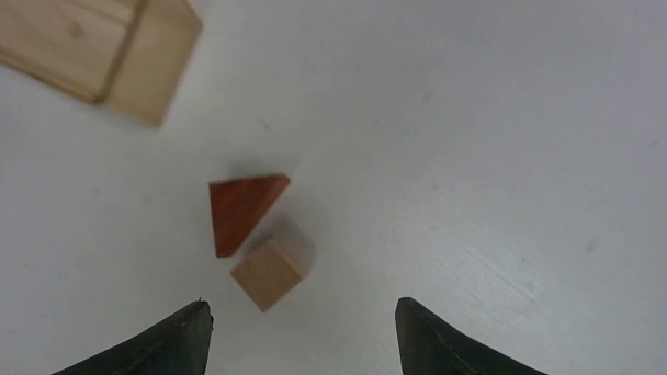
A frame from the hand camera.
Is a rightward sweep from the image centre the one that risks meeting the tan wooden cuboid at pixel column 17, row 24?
No
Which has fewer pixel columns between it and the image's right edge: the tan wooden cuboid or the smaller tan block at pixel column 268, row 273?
The smaller tan block
